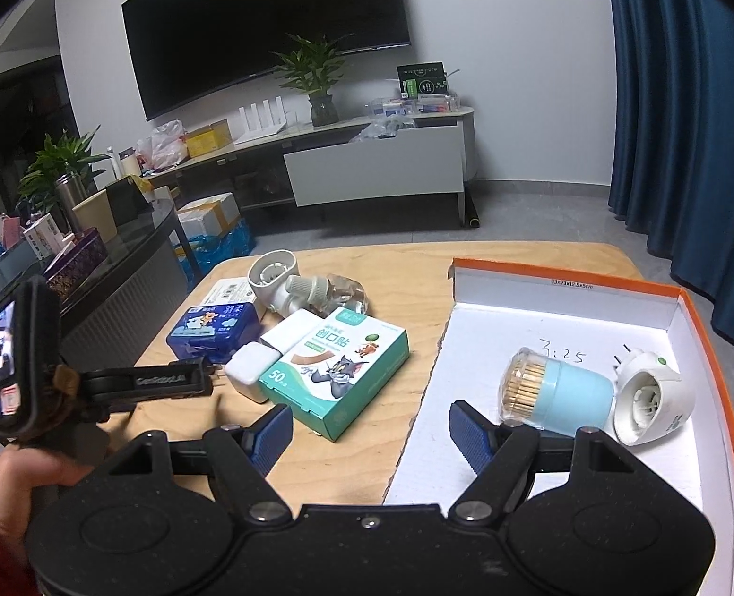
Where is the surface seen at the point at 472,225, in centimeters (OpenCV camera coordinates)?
(38.4, -27.0, 123.7)

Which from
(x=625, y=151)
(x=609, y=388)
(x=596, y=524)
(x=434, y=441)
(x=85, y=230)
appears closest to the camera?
(x=596, y=524)

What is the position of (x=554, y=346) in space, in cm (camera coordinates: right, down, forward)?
(14.6, 3.6, 24.5)

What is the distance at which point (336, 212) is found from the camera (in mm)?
1518

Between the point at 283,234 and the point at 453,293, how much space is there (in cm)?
123.1

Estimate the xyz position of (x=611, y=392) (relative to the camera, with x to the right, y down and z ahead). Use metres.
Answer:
(0.139, 0.051, 0.160)

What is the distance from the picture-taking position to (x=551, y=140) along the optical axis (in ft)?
4.121

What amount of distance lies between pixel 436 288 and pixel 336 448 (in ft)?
0.611

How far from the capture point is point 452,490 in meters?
0.173

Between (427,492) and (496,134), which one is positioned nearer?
(427,492)

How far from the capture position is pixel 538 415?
173mm

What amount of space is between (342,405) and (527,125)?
147.8 cm

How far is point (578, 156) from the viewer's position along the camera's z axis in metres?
1.263

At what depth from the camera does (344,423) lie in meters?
0.221

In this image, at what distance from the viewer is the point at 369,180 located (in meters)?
1.090

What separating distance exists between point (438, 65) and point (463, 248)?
109.3 centimetres

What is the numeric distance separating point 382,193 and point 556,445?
3.600 feet

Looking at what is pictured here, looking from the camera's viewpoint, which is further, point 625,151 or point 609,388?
point 625,151

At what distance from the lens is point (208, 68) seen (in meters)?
1.205

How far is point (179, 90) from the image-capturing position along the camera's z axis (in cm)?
127.0

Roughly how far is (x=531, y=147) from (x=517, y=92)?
25.2 cm

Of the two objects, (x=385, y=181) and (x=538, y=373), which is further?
(x=385, y=181)

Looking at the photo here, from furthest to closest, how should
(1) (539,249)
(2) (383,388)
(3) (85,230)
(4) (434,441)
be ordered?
1. (3) (85,230)
2. (1) (539,249)
3. (2) (383,388)
4. (4) (434,441)
